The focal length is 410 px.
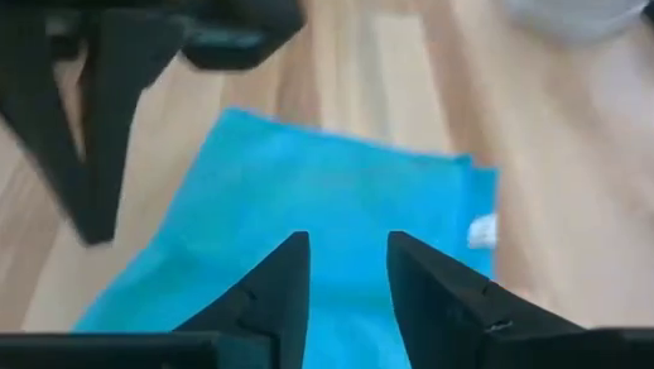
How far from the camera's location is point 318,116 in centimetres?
31.2

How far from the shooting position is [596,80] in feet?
1.168

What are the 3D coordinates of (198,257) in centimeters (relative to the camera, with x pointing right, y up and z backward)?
(-7.7, -4.3, -24.3)

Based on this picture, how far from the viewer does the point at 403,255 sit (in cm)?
9.3

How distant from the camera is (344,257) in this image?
0.250 meters

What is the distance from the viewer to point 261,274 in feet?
0.253

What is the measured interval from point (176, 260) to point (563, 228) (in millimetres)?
246

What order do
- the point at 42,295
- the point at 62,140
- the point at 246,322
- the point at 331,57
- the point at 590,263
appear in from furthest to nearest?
the point at 331,57 > the point at 590,263 > the point at 42,295 > the point at 62,140 > the point at 246,322

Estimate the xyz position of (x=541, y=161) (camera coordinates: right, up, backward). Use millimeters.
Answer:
(155, 17, -302)

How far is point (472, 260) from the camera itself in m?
0.255

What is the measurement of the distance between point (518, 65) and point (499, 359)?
35.9cm

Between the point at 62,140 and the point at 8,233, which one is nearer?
the point at 62,140

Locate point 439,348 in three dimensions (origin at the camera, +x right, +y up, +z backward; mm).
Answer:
(20, -29, -75)

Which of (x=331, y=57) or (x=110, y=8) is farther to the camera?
(x=331, y=57)

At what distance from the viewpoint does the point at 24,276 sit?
9.06 inches

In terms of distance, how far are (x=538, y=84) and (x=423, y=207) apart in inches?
6.65

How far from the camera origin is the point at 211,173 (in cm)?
27.7

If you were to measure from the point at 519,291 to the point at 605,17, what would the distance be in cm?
26.8

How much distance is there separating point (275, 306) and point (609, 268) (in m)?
0.267

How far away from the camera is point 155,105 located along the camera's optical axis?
1.012ft

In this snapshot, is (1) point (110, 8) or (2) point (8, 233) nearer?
(1) point (110, 8)

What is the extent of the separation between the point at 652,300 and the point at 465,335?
0.253 metres

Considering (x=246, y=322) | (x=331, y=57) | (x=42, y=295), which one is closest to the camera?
(x=246, y=322)
